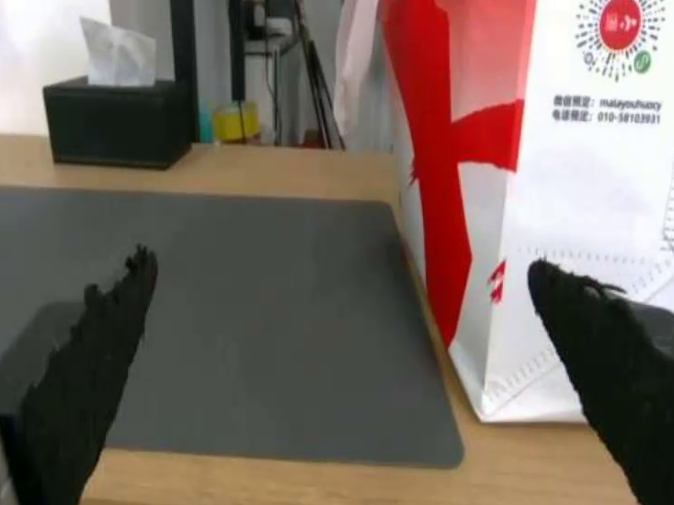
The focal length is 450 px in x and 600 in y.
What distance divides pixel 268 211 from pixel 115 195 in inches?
8.73

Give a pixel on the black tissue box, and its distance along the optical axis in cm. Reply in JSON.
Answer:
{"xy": [117, 121], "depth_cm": 68.2}

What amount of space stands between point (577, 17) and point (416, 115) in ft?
0.349

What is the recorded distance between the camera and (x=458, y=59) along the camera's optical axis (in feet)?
0.932

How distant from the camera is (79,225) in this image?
1.721ft

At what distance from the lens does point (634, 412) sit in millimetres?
95

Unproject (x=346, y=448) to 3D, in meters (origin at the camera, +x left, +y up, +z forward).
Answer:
(-0.006, -0.097, 0.293)

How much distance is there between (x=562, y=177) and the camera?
26.7 centimetres

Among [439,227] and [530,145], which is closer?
[530,145]

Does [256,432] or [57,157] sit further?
[57,157]

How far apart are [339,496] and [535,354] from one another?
0.143 m

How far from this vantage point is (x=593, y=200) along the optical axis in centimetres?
26.8

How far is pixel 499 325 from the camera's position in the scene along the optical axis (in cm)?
29.3

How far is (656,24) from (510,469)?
20.8 centimetres

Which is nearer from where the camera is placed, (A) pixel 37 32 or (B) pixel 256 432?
(B) pixel 256 432

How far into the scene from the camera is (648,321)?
95 mm

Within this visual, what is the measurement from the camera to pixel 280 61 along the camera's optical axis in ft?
6.961

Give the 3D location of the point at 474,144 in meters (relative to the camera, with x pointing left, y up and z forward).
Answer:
(-0.084, 0.050, 0.283)
